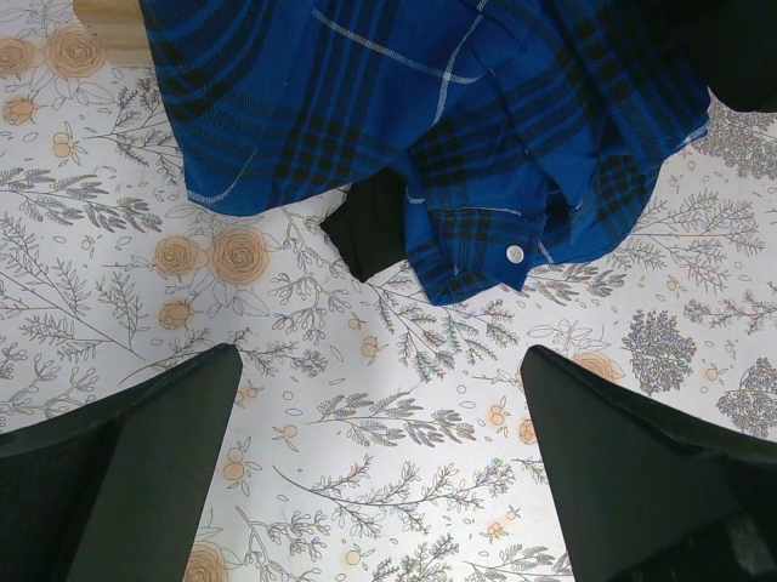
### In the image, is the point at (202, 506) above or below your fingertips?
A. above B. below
B.

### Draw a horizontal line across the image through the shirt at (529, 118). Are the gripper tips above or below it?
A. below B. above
A.

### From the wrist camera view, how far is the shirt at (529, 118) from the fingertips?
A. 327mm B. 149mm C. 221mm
B.

